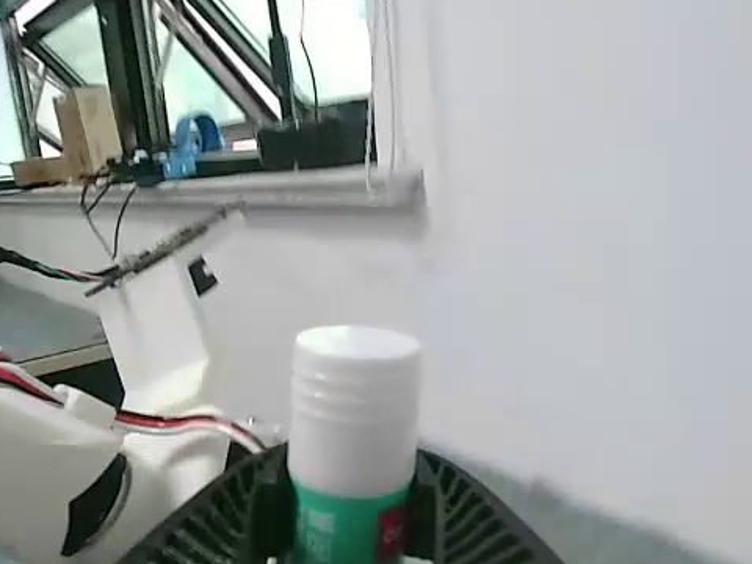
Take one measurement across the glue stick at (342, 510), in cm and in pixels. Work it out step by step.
Physical size ≈ 1.9 cm
Edge pixels: (294, 508), (405, 513)
Apparent size = √((405 - 294)² + (513 - 508)²) = 111 px
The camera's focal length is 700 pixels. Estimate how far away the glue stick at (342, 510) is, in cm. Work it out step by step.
Distance from the camera = focal length × physical size / apparent size = 700 × 1.9 / 111 = 12.0 cm
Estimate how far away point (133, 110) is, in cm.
116.0
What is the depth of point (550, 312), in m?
0.58
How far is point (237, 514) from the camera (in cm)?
10.4
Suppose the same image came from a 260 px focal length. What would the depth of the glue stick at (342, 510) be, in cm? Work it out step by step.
Distance from the camera = focal length × physical size / apparent size = 260 × 1.9 / 111 = 4.5 cm
